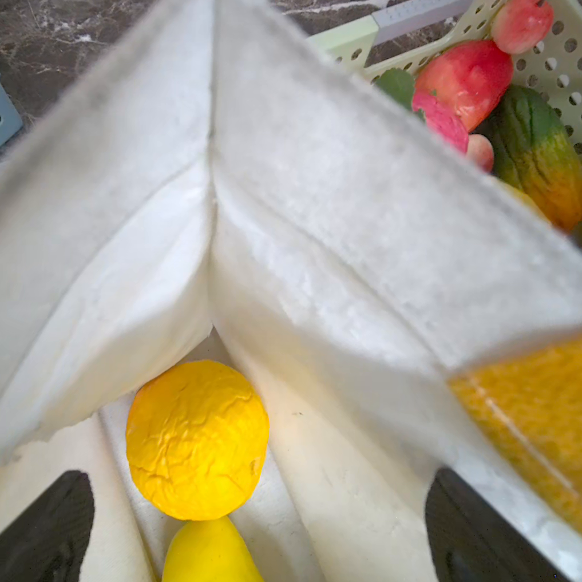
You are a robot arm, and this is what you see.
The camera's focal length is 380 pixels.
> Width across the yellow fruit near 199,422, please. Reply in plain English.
I'd put it at 2.7 inches.
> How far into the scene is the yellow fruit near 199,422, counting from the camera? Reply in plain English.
Looks like 6.9 inches.
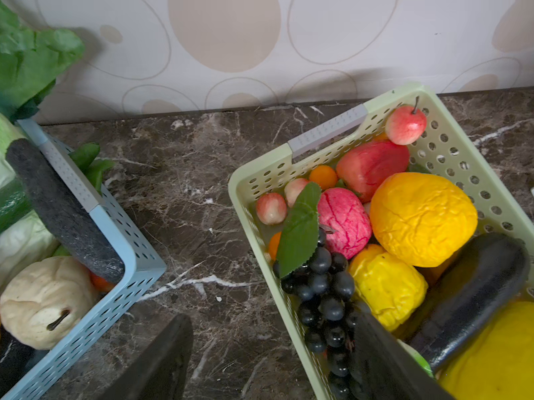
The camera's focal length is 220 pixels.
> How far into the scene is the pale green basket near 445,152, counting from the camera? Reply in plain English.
Looks like 8.6 inches.
